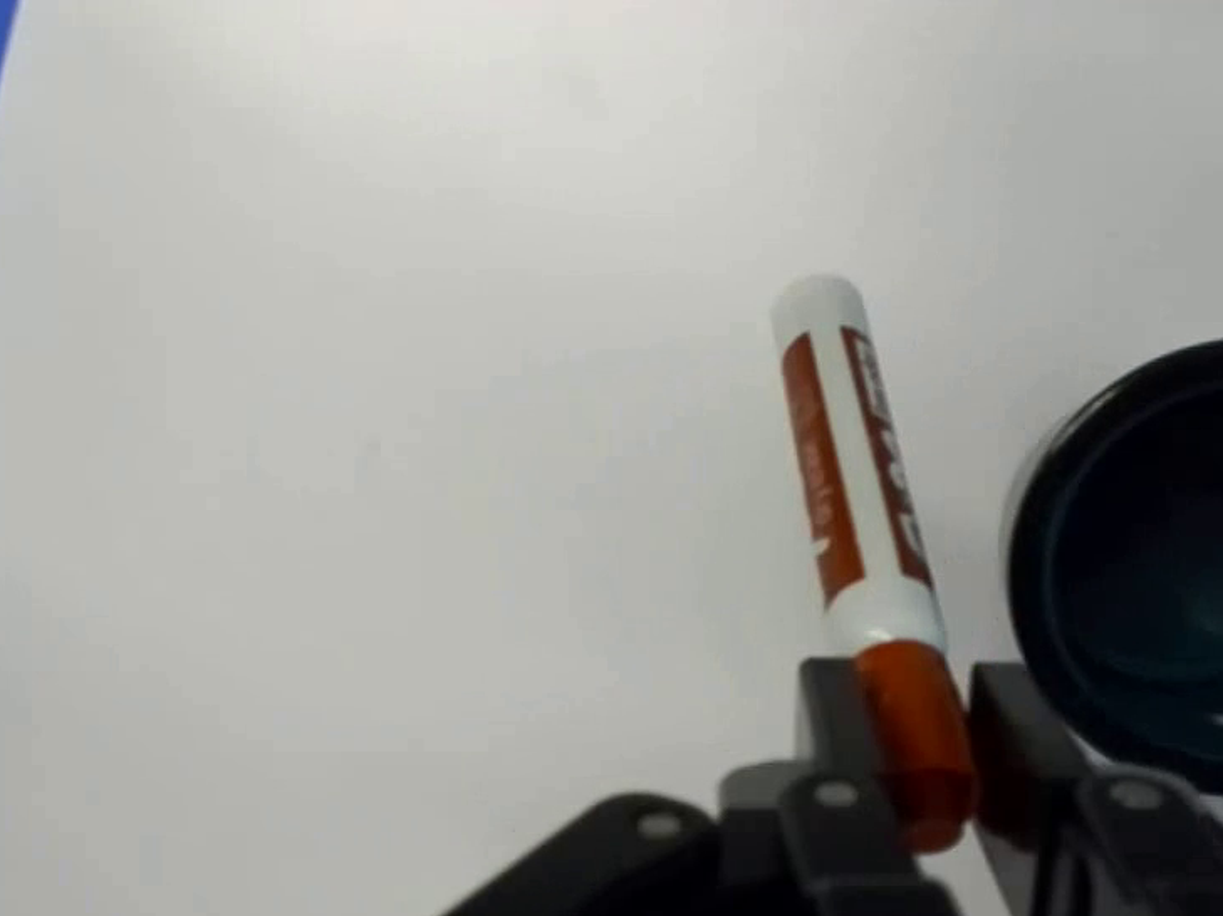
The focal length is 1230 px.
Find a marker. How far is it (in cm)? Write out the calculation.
Location: (866, 534)
Edge pixels: (821, 576), (924, 552)
Span in the image = sqrt((924 - 821)**2 + (576 - 552)**2) = 106 px
Actual span ~ 1.6 cm
Depth = focal length * actual span / span in the image = 1230 * 1.6 / 106 = 18.6 cm
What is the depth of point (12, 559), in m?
0.44
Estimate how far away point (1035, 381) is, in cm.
36.5
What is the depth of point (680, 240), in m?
0.38
